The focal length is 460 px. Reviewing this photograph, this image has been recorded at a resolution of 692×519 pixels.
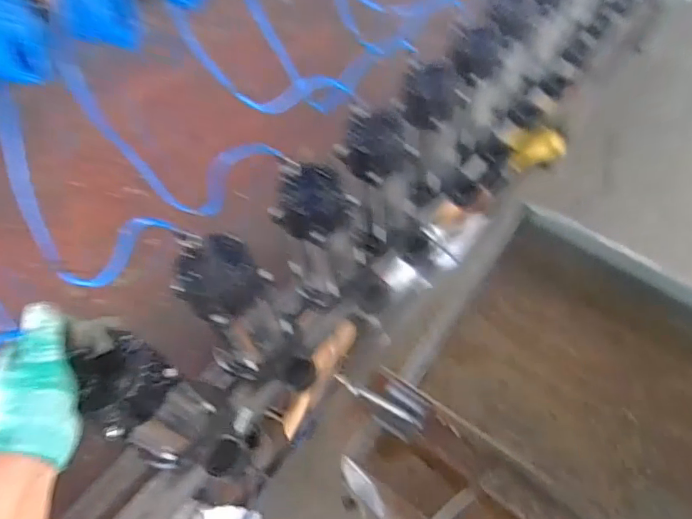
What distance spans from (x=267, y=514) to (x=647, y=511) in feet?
2.982

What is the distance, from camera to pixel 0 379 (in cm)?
41.1

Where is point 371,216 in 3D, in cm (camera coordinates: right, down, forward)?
(4.2, -7.0, 74.1)

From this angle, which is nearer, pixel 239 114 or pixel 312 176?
pixel 312 176

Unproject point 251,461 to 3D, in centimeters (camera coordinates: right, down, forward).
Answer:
(-23.7, 51.2, 119.0)

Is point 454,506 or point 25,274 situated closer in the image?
point 454,506

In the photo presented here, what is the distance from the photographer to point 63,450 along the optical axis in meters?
0.422

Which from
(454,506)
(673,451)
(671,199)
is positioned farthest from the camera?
(671,199)

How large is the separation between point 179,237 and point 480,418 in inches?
22.15

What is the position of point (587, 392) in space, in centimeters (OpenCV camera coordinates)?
(40.3, 22.1, 75.2)

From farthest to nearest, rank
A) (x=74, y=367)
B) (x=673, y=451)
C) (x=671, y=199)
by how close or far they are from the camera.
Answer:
(x=671, y=199) → (x=673, y=451) → (x=74, y=367)

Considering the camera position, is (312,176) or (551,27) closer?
(312,176)

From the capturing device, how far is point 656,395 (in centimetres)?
72.5

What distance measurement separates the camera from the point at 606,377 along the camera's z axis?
29.71 inches

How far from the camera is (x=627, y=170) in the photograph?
1.852 m

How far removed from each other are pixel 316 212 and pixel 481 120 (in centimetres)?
43.5

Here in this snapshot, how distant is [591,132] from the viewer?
5.420 ft

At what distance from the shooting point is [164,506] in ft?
2.028

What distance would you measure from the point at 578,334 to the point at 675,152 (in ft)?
4.602

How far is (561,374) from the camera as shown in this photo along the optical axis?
0.770m

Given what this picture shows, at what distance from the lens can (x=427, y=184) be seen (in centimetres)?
80.3

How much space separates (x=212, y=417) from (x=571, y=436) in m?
0.561

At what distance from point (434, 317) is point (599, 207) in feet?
4.417
